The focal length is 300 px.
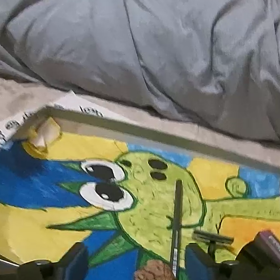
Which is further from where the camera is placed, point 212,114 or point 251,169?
point 212,114

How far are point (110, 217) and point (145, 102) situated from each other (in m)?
0.304

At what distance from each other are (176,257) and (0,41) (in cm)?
51.4

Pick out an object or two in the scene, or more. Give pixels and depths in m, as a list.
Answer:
- bulky grey duvet [173, 32]: 0.523 m
- walnut [155, 278]: 0.195 m
- razor [214, 238]: 0.270 m
- dark pen [176, 222]: 0.287 m
- shallow metal tray [173, 137]: 0.403 m
- purple tube [278, 246]: 0.266 m

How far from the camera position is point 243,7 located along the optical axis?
1.776 feet

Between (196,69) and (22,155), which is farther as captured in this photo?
(196,69)

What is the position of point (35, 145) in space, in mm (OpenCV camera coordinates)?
(-122, 5, 340)

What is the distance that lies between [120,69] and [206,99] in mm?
161

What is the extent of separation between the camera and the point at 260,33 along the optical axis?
489 millimetres

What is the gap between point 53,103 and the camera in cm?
47.7

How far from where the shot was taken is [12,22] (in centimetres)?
52.2

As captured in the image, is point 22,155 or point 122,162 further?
point 122,162

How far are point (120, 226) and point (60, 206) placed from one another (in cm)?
6.0

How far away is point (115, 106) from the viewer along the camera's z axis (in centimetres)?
51.2

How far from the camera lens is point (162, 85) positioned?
1.750 ft

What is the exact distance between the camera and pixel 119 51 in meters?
0.517

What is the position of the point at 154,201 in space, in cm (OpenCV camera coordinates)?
(1.5, 6.4, 31.4)

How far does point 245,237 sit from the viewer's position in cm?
29.4
